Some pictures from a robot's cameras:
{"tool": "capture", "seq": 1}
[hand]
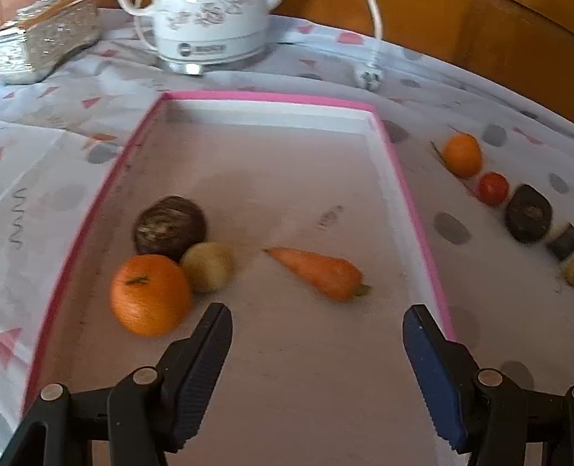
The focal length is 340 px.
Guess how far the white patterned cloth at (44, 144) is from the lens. I'd say 10.0 inches.
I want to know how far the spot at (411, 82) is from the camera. The camera is 15.7 inches from the spot at (411, 82).
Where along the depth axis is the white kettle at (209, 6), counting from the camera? About 11.7 inches from the camera.
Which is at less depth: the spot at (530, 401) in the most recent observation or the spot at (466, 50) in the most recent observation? I'd say the spot at (530, 401) in the most recent observation.
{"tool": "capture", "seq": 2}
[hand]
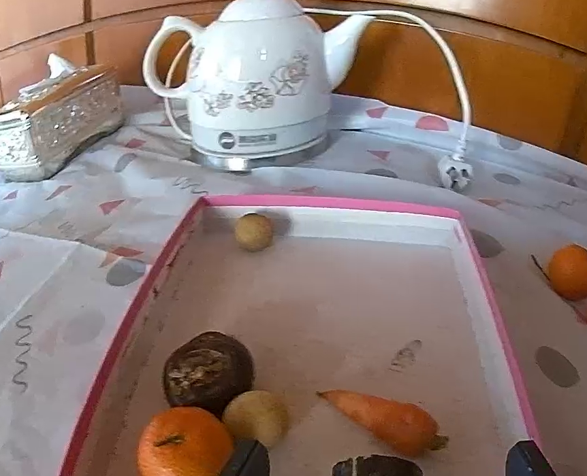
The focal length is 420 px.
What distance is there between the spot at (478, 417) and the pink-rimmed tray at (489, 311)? About 2.2 inches.
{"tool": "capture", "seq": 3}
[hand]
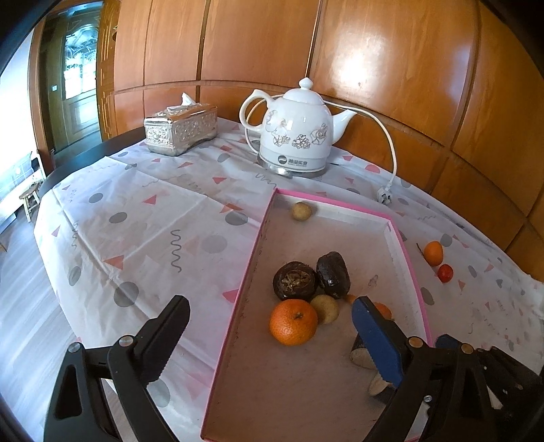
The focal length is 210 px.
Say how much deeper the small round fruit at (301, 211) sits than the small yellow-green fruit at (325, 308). About 4.2 inches further away.
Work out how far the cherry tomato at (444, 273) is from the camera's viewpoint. It's roughly 9.2 inches from the lens.
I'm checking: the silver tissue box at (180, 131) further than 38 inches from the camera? no
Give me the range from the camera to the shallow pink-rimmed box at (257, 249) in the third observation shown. 8.3 inches from the camera.
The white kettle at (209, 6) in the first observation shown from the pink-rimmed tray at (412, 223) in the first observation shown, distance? I'd say 12.0 inches.
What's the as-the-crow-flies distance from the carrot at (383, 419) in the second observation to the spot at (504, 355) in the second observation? Just about 2.6 inches.
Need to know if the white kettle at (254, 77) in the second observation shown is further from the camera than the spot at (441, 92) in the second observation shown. no
